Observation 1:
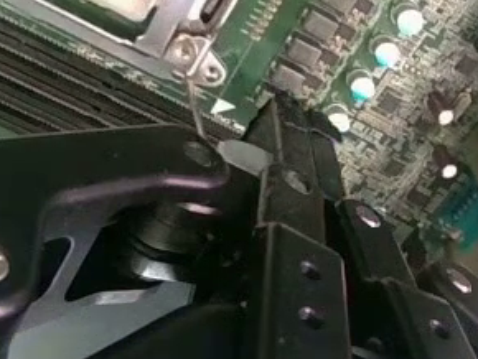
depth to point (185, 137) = 11.2 cm
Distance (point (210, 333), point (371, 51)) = 15.1 cm
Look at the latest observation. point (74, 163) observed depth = 9.2 cm
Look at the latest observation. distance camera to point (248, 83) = 22.3 cm
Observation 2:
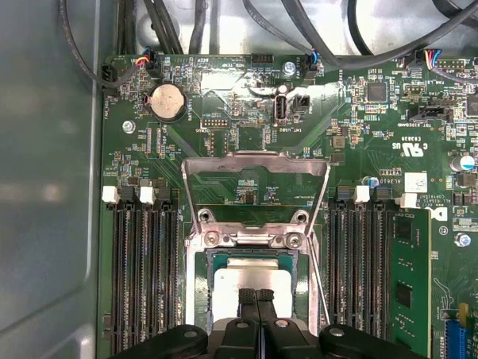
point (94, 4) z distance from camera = 17.9 cm
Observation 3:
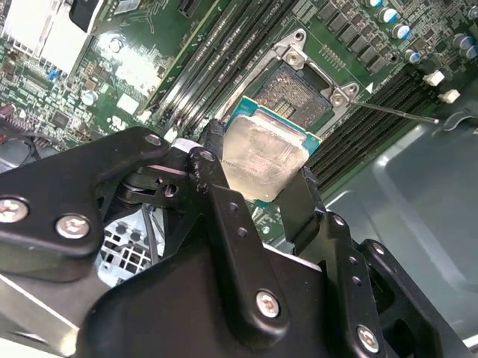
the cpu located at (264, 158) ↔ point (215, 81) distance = 9.4 cm
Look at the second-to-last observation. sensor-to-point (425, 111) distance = 17.4 cm
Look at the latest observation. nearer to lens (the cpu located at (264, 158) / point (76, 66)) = the cpu located at (264, 158)
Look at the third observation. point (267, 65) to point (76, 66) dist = 13.3 cm
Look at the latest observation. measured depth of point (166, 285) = 6.2 cm
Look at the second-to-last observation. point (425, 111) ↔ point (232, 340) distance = 15.8 cm
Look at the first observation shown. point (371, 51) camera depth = 21.2 cm
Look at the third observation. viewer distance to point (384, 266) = 10.3 cm
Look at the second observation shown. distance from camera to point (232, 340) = 10.0 cm
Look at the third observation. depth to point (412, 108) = 22.2 cm
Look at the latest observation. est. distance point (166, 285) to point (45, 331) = 2.3 cm
